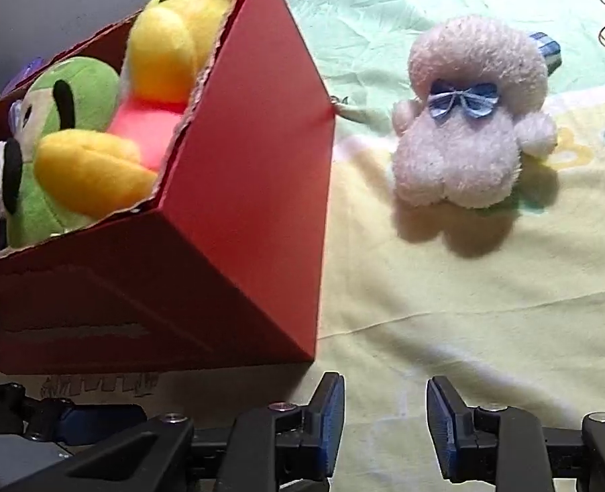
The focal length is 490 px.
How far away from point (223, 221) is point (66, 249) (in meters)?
0.066

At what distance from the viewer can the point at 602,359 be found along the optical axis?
7.53 inches

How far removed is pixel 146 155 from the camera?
18.6 centimetres

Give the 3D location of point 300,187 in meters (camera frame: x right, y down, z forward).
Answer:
(-0.002, -0.032, 0.277)

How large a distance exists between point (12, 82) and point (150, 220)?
0.738 meters

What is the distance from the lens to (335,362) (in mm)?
251

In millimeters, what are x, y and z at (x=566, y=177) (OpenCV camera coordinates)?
(146, -40, 250)

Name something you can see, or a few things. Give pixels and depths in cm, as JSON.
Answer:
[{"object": "yellow plush", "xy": [178, 27], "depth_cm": 20.7}, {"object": "red cardboard box", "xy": [228, 203], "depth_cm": 20.4}, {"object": "blue bow", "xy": [483, 99], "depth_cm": 24.5}]

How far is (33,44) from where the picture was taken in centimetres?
79.3

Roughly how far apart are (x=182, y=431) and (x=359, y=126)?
289 millimetres

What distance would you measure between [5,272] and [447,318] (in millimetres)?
217

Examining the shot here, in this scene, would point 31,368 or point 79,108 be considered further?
point 31,368

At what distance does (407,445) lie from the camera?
8.31 inches

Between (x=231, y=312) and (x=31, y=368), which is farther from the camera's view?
(x=31, y=368)

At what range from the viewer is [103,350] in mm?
278

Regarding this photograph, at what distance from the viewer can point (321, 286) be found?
281 mm

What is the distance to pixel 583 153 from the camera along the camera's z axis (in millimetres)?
254

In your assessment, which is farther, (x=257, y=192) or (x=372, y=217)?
(x=372, y=217)
